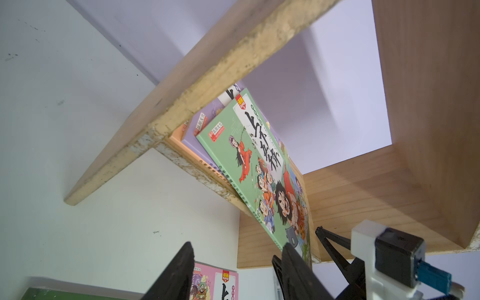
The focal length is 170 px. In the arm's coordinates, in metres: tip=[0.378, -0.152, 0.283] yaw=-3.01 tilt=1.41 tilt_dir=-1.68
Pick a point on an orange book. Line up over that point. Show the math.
Orange book: at (195, 156)
Going straight down, the gripper lands at: (59, 297)
Gap right in the image ≈ -0.020 m, ignoring height (the point only appears right of the landing spot because of the viewpoint)
Gap up in the image ≈ 0.069 m
Image right, in the arm's axes = (cos(yaw), sin(yaw)) = (cos(-3.01), sin(-3.01)) = (-0.991, -0.131)
Image up, in the arm's axes = (-sin(yaw), cos(yaw)) = (0.131, -0.991)
Move = gap right * image right + gap up * image up = -0.020 * (-0.991, -0.131) + 0.069 * (0.131, -0.991) = (0.029, -0.066) m
New position = tip + move = (0.378, -0.152) + (0.029, -0.066) = (0.407, -0.218) m
Length of the move = sqrt(0.029^2 + (-0.066)^2) = 0.072 m
Lined up to begin with (within 0.02 m)? 0.072 >= 0.02, so no
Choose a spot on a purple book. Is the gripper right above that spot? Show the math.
Purple book: at (205, 115)
Going straight down, the gripper lands at: (59, 297)
Gap right in the image ≈ -0.027 m, ignoring height (the point only appears right of the landing spot because of the viewpoint)
Gap up in the image ≈ 0.114 m
Image right, in the arm's axes = (cos(yaw), sin(yaw)) = (cos(-3.01), sin(-3.01)) = (-0.991, -0.131)
Image up, in the arm's axes = (-sin(yaw), cos(yaw)) = (0.131, -0.991)
Move = gap right * image right + gap up * image up = -0.027 * (-0.991, -0.131) + 0.114 * (0.131, -0.991) = (0.042, -0.109) m
New position = tip + move = (0.378, -0.152) + (0.042, -0.109) = (0.420, -0.261) m
Length of the move = sqrt(0.042^2 + (-0.109)^2) = 0.117 m
Lined up (within 0.02 m)? 0.117 >= 0.02, so no
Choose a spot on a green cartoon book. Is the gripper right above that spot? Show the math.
Green cartoon book: at (237, 140)
Going straight down, the gripper lands at: (59, 297)
Gap right in the image ≈ 0.019 m
Gap up in the image ≈ 0.118 m
Image right, in the arm's axes = (cos(yaw), sin(yaw)) = (cos(-3.01), sin(-3.01)) = (-0.991, -0.131)
Image up, in the arm's axes = (-sin(yaw), cos(yaw)) = (0.131, -0.991)
Move = gap right * image right + gap up * image up = 0.019 * (-0.991, -0.131) + 0.118 * (0.131, -0.991) = (-0.003, -0.119) m
New position = tip + move = (0.378, -0.152) + (-0.003, -0.119) = (0.375, -0.271) m
Length of the move = sqrt((-0.003)^2 + (-0.119)^2) = 0.119 m
Lined up (within 0.02 m)? 0.119 >= 0.02, so no
